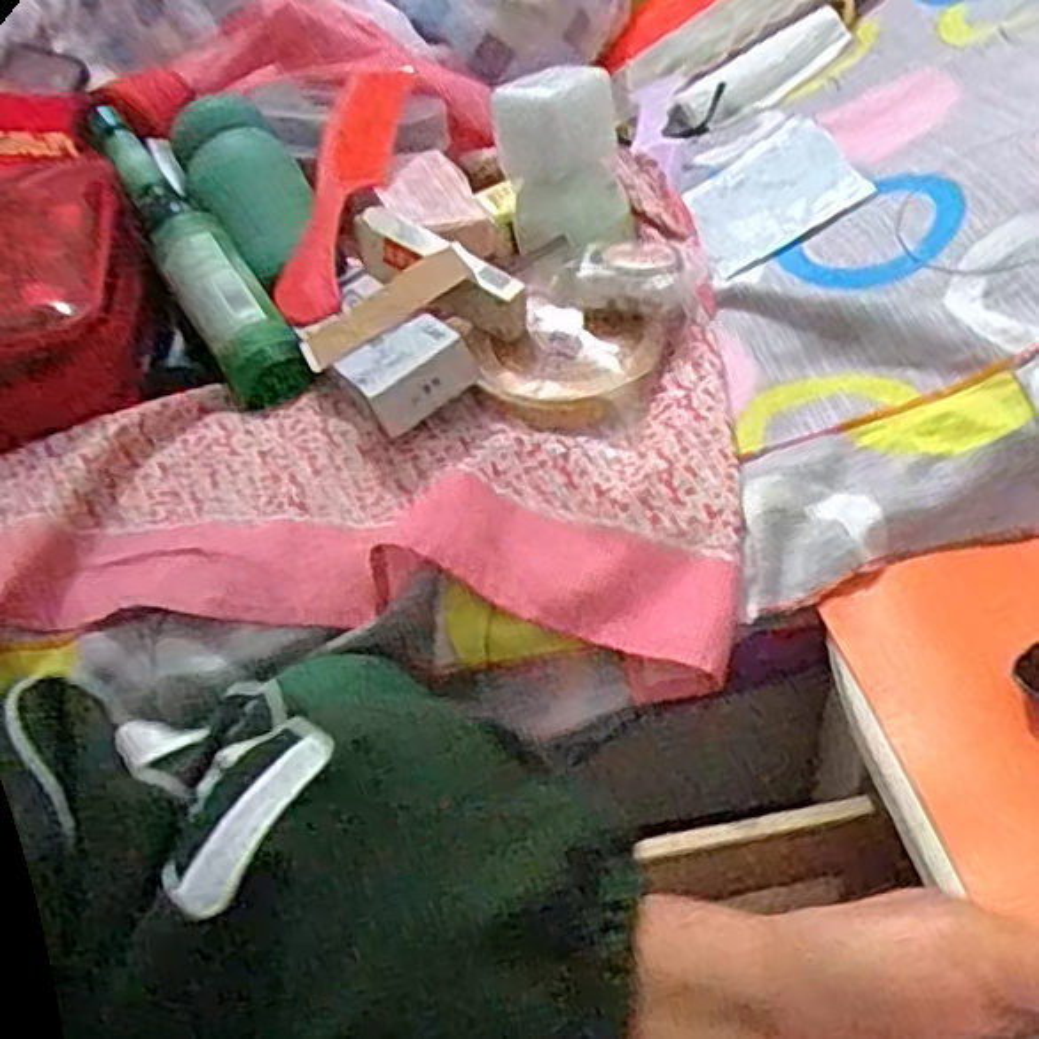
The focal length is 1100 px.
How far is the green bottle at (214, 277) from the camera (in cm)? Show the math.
Opposite edges: (102, 105), (287, 401)
Actual size ~ 22.2 cm
Size in the image = sqrt((287 - 102)**2 + (401 - 105)**2) = 349 px
Depth = focal length * actual size / size in the image = 1100 * 22.2 / 349 = 70.0 cm
